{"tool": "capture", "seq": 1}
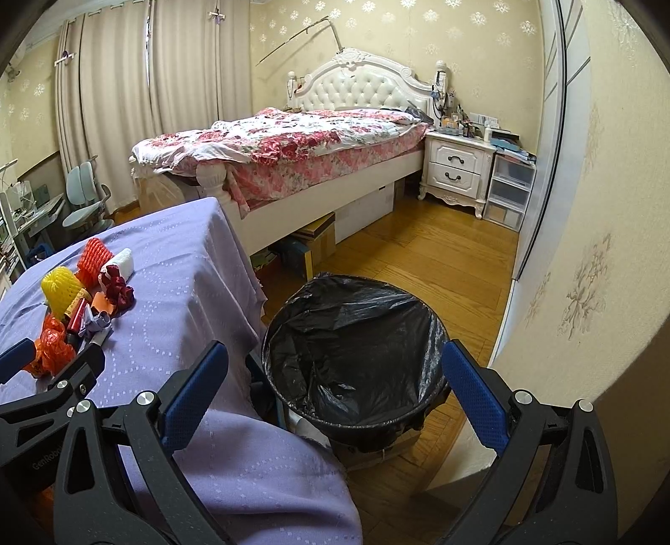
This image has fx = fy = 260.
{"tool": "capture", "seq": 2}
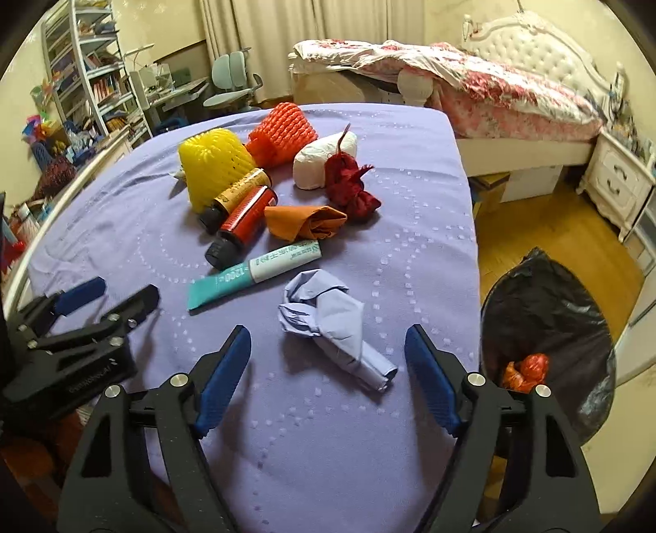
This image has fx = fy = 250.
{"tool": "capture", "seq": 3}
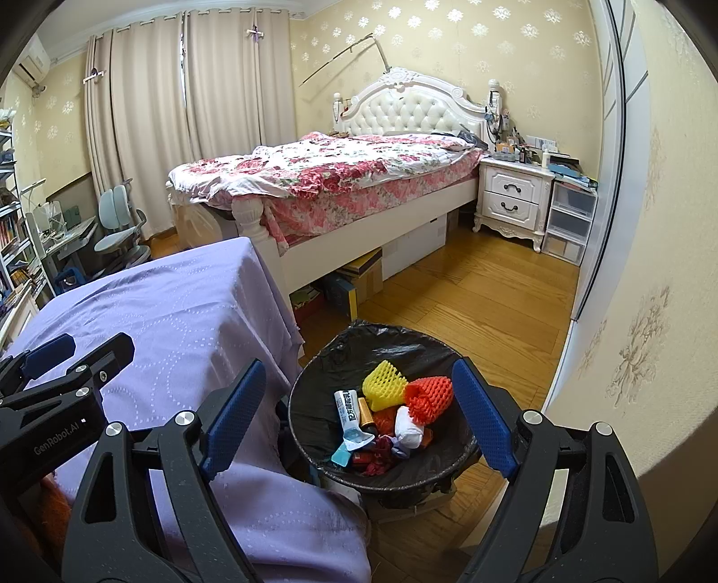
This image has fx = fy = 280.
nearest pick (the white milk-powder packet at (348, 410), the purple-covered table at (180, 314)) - the purple-covered table
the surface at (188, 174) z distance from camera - 148 centimeters
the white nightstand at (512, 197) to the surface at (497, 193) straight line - 11 centimeters
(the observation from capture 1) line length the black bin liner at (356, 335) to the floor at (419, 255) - 102 centimeters
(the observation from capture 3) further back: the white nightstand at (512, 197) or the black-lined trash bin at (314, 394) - the white nightstand
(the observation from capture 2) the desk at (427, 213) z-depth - 17 centimeters
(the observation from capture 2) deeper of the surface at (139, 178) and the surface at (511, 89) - the surface at (511, 89)
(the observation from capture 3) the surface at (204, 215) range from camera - 107 centimeters
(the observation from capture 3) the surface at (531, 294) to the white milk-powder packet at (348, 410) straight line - 127 centimeters
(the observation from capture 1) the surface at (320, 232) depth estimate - 118 centimeters
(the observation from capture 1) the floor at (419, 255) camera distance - 134 centimeters
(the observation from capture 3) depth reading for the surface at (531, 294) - 125 centimeters
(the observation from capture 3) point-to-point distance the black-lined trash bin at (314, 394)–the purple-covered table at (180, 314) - 23 centimeters
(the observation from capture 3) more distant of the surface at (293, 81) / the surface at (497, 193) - the surface at (293, 81)
